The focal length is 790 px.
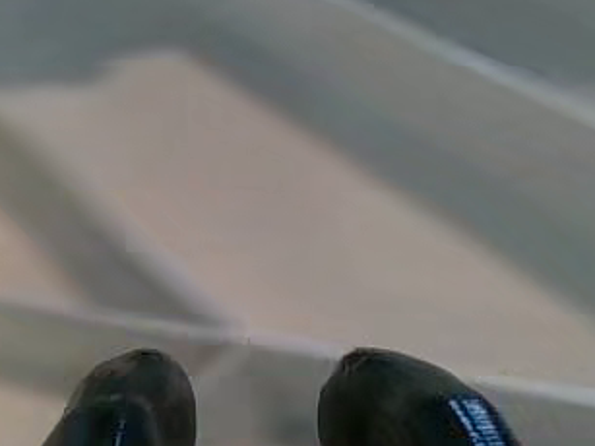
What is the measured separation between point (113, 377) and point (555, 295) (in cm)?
8.4

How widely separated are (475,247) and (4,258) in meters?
0.092

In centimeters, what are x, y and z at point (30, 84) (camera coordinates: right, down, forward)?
(-6.5, -3.4, 18.7)

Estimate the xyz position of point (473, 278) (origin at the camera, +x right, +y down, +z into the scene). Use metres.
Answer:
(0.031, 0.010, 0.144)

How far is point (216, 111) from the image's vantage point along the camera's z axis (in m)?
0.177

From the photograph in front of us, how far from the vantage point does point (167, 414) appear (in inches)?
3.32

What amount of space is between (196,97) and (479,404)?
12.0 centimetres

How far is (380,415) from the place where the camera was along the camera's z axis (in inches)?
3.26

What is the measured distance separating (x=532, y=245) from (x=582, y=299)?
0.013m

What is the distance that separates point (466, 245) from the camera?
0.148 meters

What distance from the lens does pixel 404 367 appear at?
0.289ft

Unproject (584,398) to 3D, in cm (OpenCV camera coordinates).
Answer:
(4.3, 2.7, 12.4)

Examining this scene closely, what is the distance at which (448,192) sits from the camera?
0.507 feet

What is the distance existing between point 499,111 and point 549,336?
0.153 feet

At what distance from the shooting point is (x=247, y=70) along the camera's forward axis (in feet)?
0.597

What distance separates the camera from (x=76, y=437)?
0.234 feet

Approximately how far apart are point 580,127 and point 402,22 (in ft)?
0.148

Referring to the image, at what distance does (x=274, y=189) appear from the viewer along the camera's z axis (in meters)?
0.162
